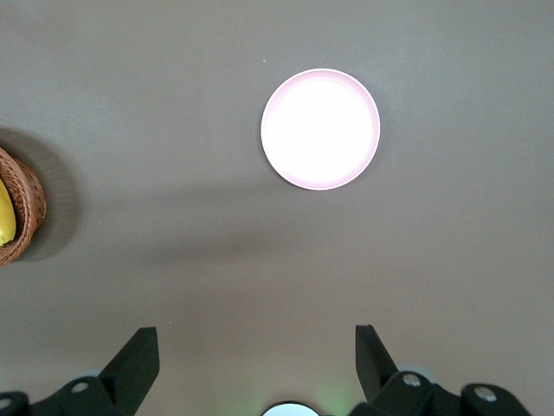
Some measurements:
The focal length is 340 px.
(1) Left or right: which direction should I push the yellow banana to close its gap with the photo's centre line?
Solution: Right
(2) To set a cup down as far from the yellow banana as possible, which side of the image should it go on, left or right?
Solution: Right
